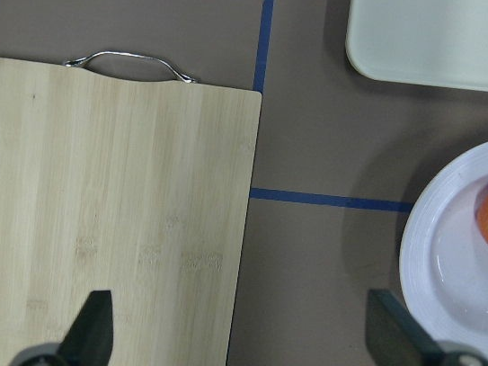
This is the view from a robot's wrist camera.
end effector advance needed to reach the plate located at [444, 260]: 25.8 cm.
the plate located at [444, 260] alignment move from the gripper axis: 23.5 cm right / 8.2 cm down.
